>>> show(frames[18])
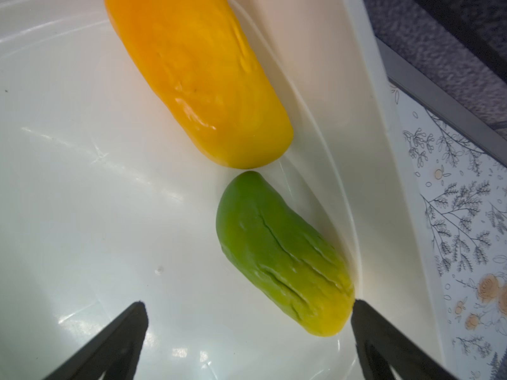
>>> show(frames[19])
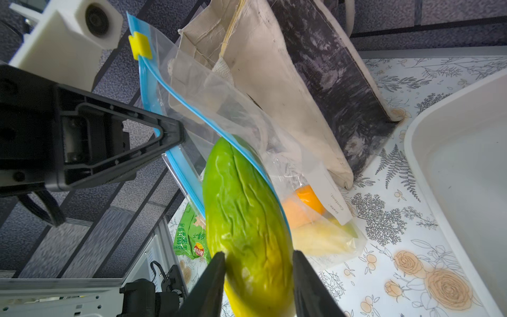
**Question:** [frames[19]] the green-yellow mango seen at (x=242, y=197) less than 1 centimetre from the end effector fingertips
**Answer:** nope

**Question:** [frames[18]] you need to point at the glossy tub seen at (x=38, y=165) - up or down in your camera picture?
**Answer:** up

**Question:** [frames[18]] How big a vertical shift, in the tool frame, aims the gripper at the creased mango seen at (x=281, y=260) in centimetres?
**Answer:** up by 0.2 centimetres

